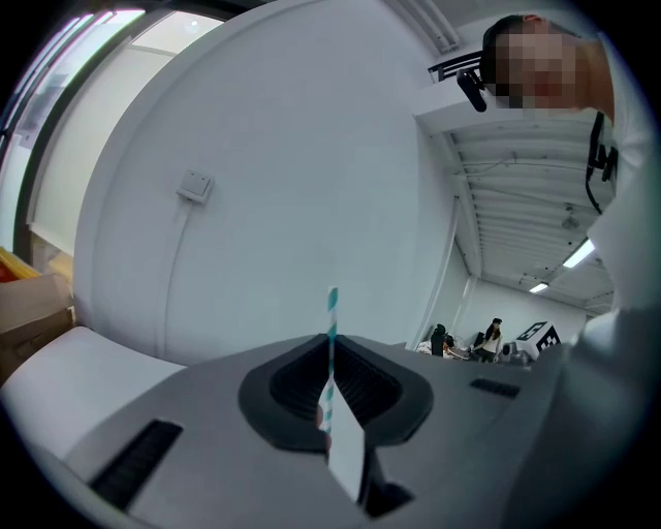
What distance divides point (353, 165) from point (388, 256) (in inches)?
20.45

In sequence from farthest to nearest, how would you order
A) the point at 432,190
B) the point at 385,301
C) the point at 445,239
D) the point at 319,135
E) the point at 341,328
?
the point at 445,239 → the point at 432,190 → the point at 385,301 → the point at 341,328 → the point at 319,135

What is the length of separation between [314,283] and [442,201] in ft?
4.971

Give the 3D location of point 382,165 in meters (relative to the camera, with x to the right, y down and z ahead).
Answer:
(0.266, -0.505, 0.706)

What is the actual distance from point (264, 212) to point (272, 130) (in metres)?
0.279

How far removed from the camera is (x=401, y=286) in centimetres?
102.6

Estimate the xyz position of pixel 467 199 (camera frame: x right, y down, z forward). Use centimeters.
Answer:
(173.1, -81.0, 152.6)

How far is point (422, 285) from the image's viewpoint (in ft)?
4.199

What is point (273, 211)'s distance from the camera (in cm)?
46.9

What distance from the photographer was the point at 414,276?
112.7cm

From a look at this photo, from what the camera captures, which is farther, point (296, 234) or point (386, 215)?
point (386, 215)

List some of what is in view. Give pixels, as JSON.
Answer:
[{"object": "teal-and-white striped paper straw", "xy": [332, 329]}]

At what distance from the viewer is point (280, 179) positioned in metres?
0.458

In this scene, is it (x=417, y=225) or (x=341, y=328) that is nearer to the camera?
(x=341, y=328)

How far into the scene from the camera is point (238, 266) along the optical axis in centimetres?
43.9

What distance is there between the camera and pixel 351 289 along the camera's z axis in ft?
2.410

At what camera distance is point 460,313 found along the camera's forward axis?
418.0 cm

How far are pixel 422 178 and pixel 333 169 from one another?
838mm
